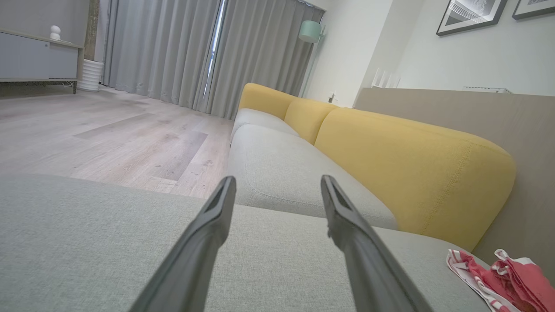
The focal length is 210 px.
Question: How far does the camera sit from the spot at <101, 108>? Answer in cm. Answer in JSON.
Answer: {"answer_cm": 200.5}

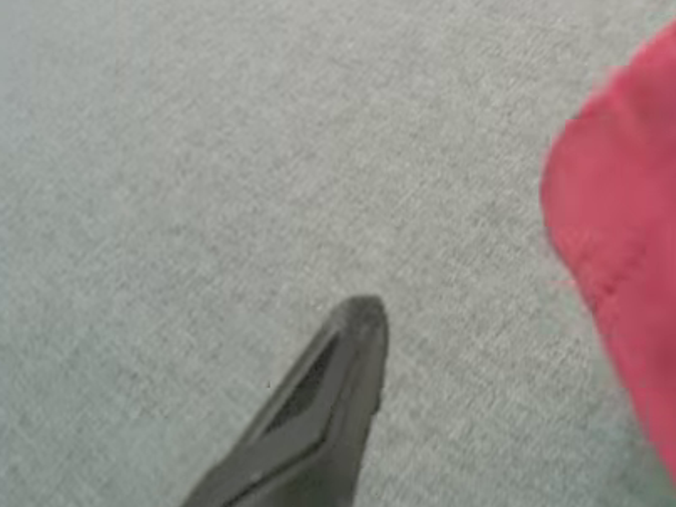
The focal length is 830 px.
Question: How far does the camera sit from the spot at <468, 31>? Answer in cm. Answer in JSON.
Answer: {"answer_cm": 25.5}

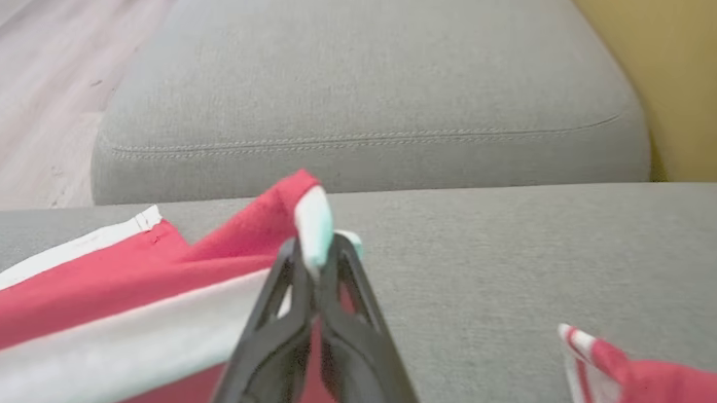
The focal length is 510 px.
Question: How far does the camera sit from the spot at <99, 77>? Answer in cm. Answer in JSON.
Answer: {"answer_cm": 128.7}

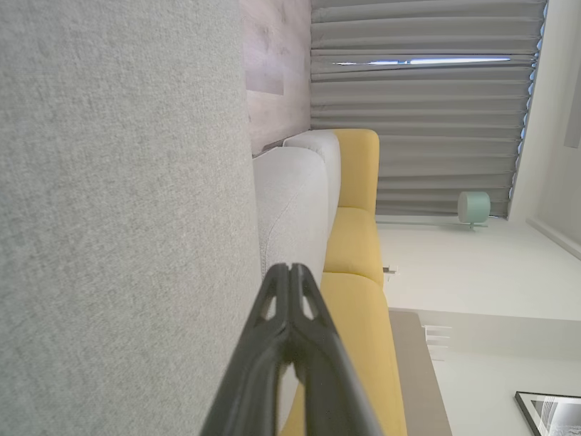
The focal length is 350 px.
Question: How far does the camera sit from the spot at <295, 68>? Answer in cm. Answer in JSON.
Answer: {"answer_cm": 266.2}

